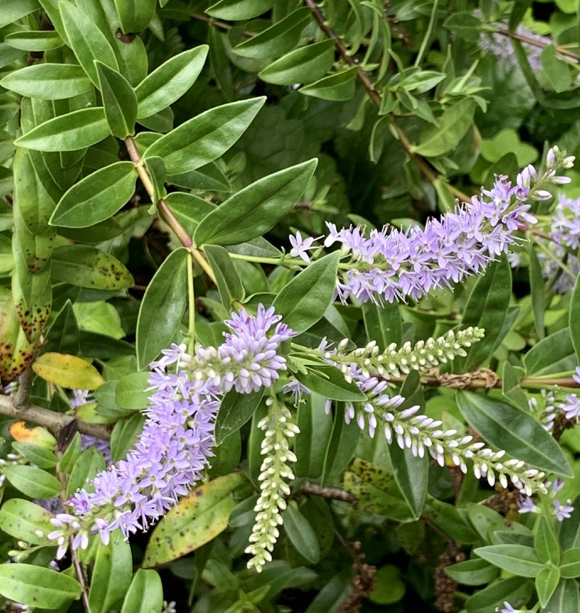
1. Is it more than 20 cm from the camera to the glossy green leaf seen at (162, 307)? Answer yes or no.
yes
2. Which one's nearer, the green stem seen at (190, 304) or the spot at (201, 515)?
the green stem seen at (190, 304)
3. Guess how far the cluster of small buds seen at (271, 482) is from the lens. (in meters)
0.331 m
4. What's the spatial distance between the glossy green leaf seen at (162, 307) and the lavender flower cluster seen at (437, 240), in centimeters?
10.8 cm
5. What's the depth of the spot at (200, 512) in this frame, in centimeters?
45.7 cm
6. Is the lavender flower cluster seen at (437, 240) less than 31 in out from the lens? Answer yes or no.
yes
